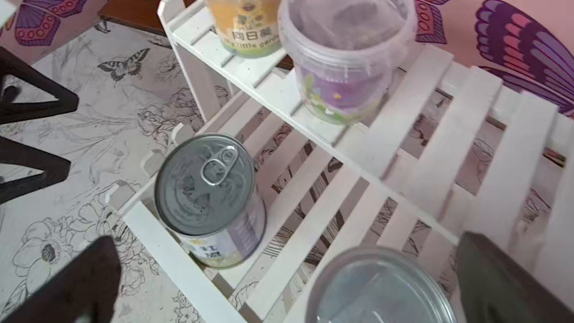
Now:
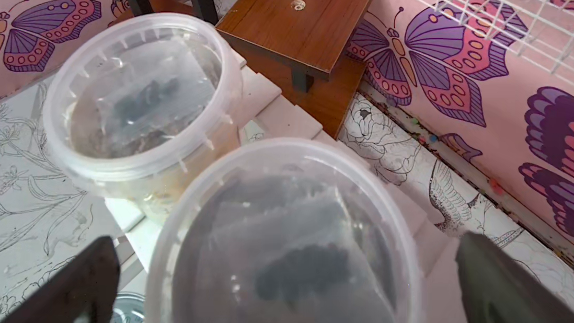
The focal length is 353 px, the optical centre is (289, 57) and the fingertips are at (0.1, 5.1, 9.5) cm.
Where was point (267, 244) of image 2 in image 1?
[337, 4]
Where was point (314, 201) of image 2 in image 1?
out of view
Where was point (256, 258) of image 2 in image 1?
[332, 10]
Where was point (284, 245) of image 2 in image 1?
[345, 3]
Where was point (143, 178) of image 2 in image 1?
out of view
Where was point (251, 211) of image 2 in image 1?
out of view
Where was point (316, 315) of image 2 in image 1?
[365, 25]
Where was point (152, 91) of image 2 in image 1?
out of view
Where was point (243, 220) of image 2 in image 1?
out of view
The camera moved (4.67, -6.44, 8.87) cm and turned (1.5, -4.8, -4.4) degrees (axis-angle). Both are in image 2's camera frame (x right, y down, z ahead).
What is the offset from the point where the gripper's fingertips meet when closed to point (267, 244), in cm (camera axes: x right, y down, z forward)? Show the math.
Same point in image 1: (337, 4)
Lens distortion: small, but non-square pixels can throw off triangulation
Depth ~ 9.4 cm
Right of the camera ~ -0.6 cm
Down from the camera ~ 4.7 cm
Offset = (right, down, depth) - fingertips = (-0.6, 4.7, 9.4) - (0.1, 5.1, 9.5) = (-0.7, -0.4, -0.1) cm
Between the fingers? yes
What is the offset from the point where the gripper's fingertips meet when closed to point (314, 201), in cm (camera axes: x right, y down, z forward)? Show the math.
Same point in image 1: out of view, so can't triangulate
Depth ~ 9.8 cm
Right of the camera ~ 0.7 cm
Down from the camera ~ 3.8 cm
Offset = (right, down, depth) - fingertips = (0.7, 3.8, 9.8) - (0.1, 5.1, 9.5) = (0.6, -1.3, 0.3) cm
Between the fingers? maybe
